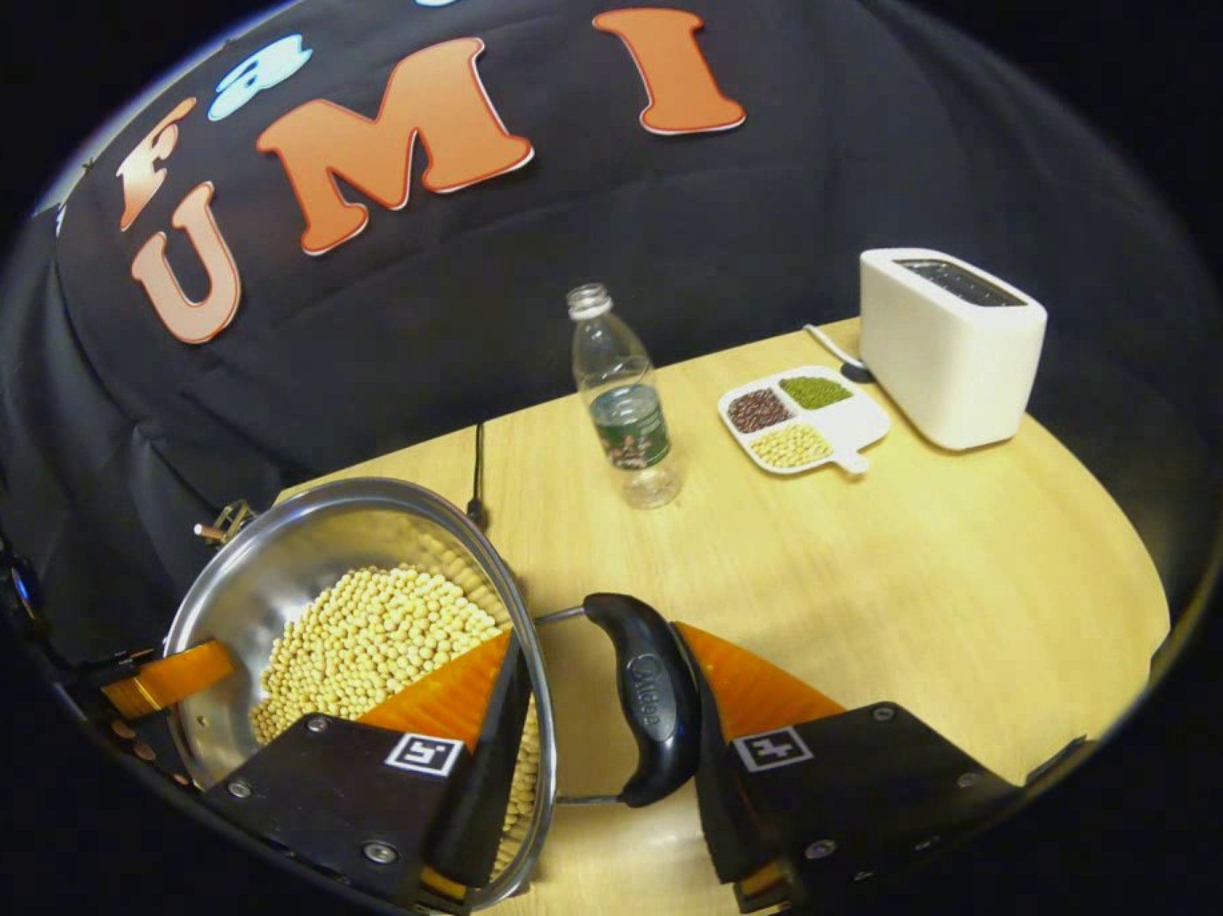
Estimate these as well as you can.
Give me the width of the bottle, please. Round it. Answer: Somewhere near 5 cm.
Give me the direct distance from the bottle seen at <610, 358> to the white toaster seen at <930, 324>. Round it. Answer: Straight line: 27 cm.
